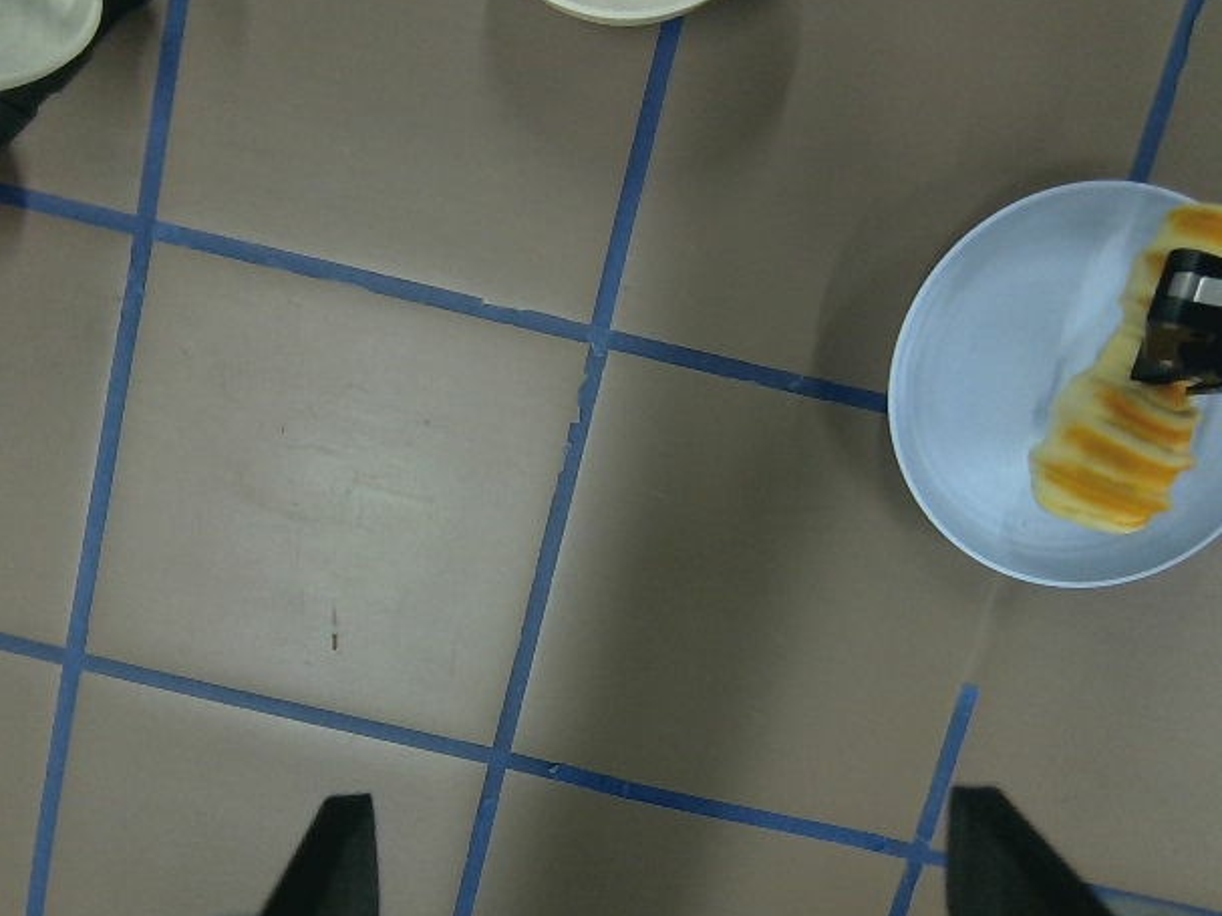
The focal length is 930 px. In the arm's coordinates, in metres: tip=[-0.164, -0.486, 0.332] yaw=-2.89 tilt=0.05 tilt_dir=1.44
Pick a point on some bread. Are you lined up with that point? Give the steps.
Bread: pixel (1112, 455)
Spot straight below the gripper: (618, 485)
Offset right in the image ≈ 0.219 m
Offset up in the image ≈ 0.024 m
Image right, in the arm's axes = (cos(yaw), sin(yaw)) = (cos(-2.89), sin(-2.89)) = (-0.969, -0.249)
Image up, in the arm's axes = (-sin(yaw), cos(yaw)) = (0.249, -0.969)
Move = offset right * image right + offset up * image up = 0.219 * (-0.969, -0.249) + 0.024 * (0.249, -0.969) = (-0.206, -0.078) m
Target = tip + move = (-0.164, -0.486) + (-0.206, -0.078) = (-0.370, -0.564) m
Length of the move = sqrt((-0.206)^2 + (-0.078)^2) = 0.220 m
Lined up (within 0.02 m)? 0.220 >= 0.02, so no
